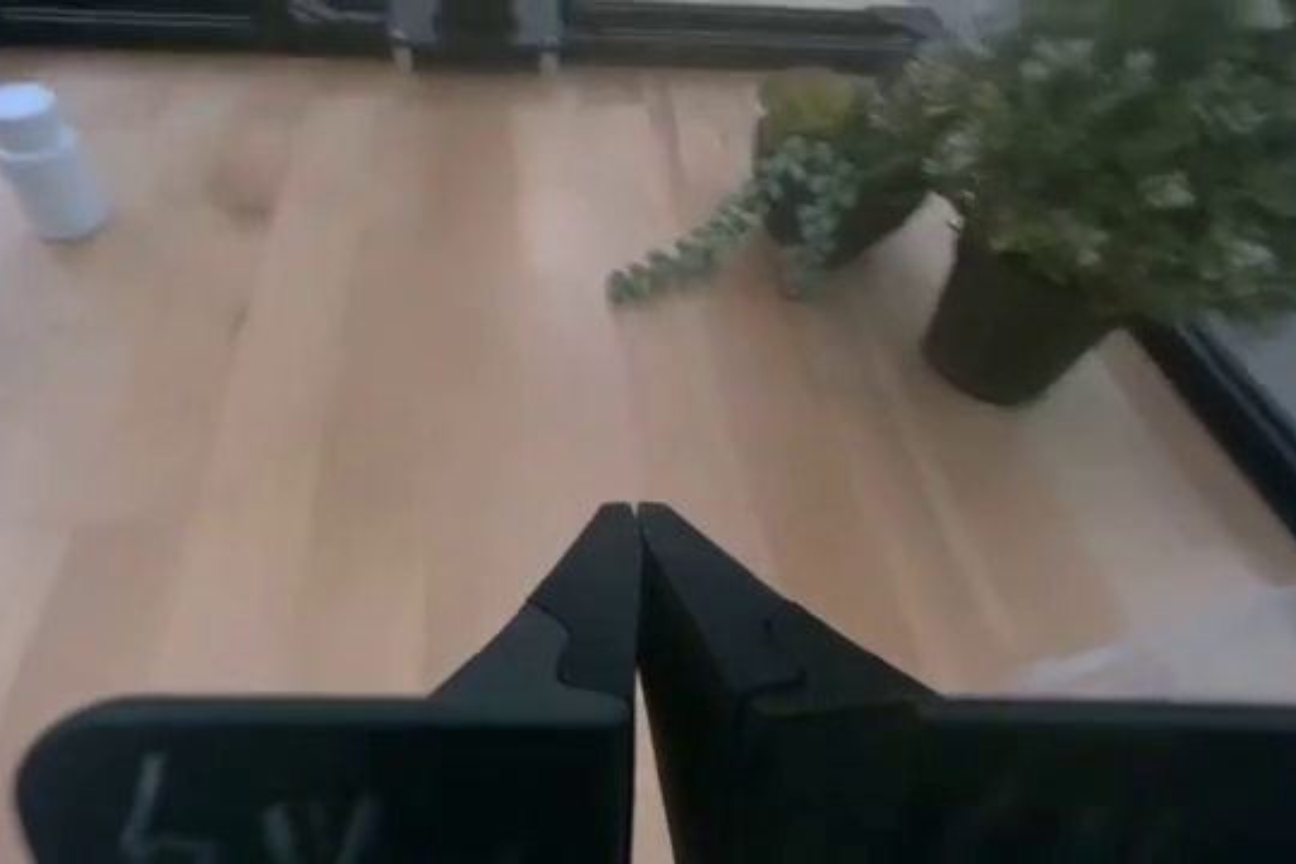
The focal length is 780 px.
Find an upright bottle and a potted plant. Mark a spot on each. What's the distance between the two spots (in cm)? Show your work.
Upright bottle: pixel (42, 157), depth ≈ 39.0 cm
Potted plant: pixel (1098, 166), depth ≈ 25.8 cm
Offset in the image plane ≈ 44.4 cm
Depth offset = 39.0 − 25.8 = 13.2 cm
Total distance = √(offset in the image plane² + depth offset²) = √(44.4² + 13.2²) = 46.3 cm
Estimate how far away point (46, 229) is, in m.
0.419
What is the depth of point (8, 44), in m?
0.557
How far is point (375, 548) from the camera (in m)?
0.314
